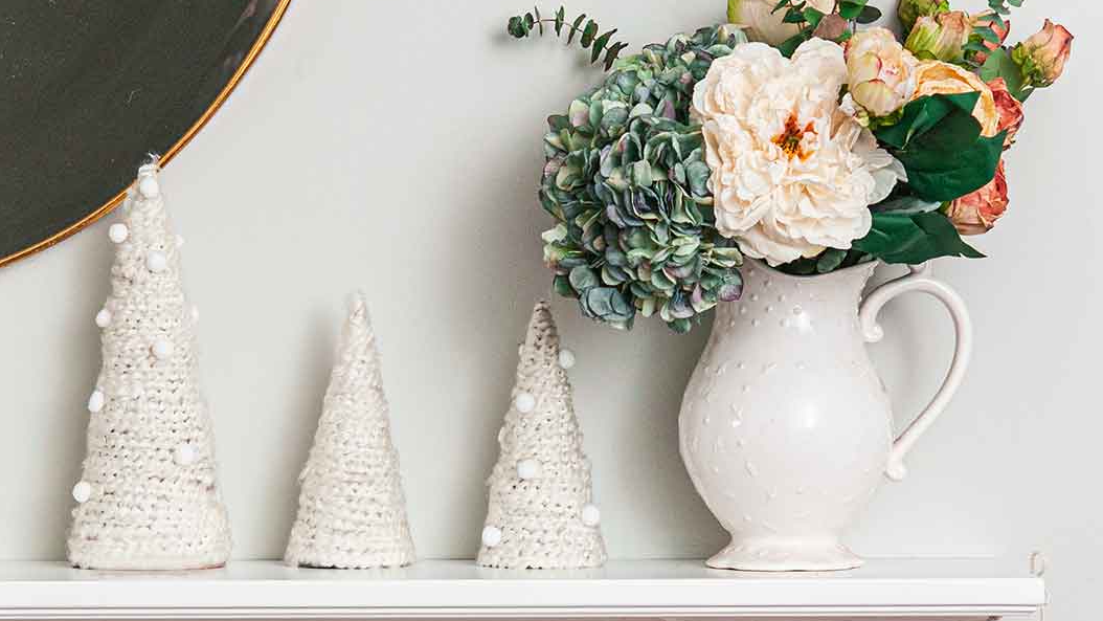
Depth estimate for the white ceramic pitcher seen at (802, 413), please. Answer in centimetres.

approximately 164.6cm

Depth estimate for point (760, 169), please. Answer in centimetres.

approximately 158.0cm

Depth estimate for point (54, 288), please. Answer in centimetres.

approximately 179.1cm

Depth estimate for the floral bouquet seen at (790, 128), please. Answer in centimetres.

approximately 159.3cm

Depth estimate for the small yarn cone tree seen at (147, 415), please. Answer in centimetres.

approximately 168.1cm

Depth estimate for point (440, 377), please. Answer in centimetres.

approximately 178.9cm

